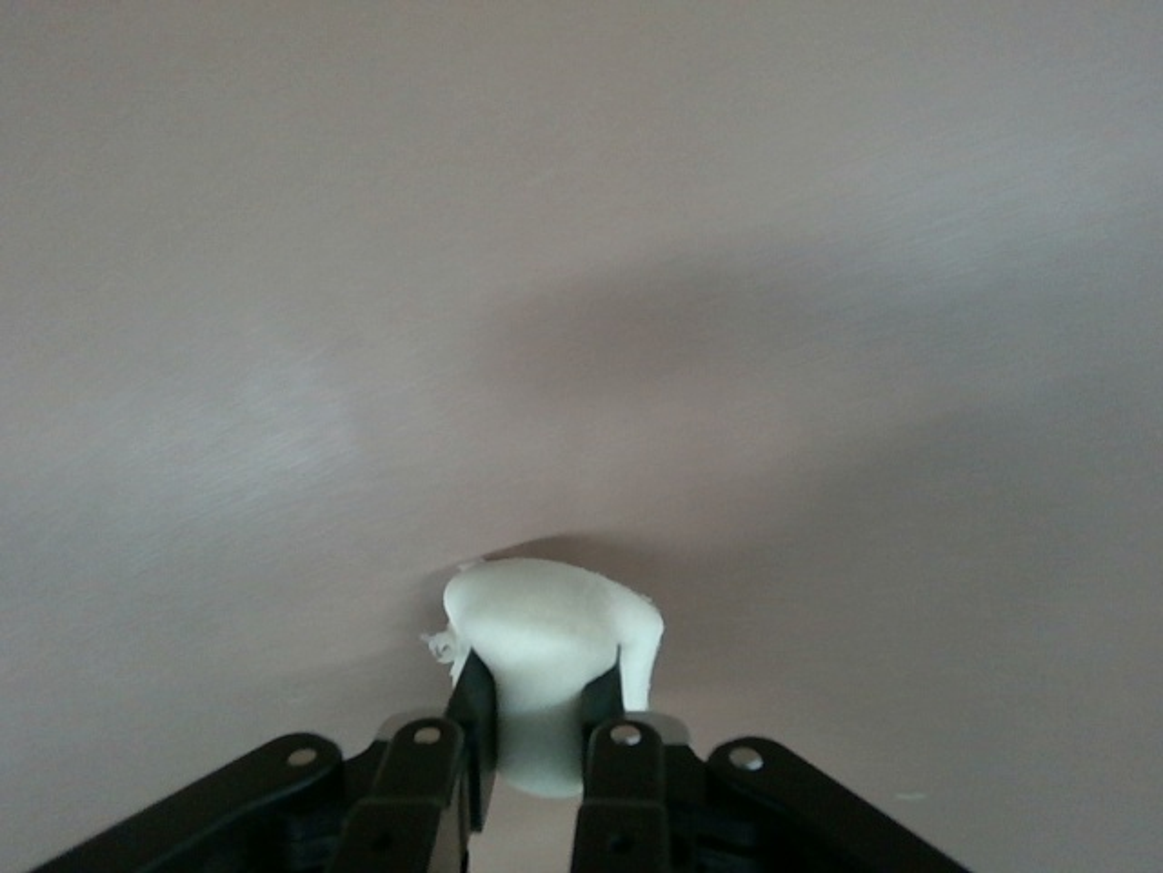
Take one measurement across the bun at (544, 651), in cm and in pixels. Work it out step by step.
Real size ≈ 4.3 cm
Opposite edges: (500, 760), (579, 568)
Size in the image = √((579 − 500)² + (760 − 568)²) = 208 px
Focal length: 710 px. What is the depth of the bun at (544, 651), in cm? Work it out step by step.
Depth = focal length × real size ÷ size in the image = 710 × 4.3 ÷ 208 = 14.7 cm
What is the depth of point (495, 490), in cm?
17.9
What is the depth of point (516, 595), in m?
0.149
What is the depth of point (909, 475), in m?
0.182
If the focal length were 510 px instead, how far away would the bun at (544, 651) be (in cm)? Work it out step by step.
Depth = focal length × real size ÷ size in the image = 510 × 4.3 ÷ 208 = 10.5 cm
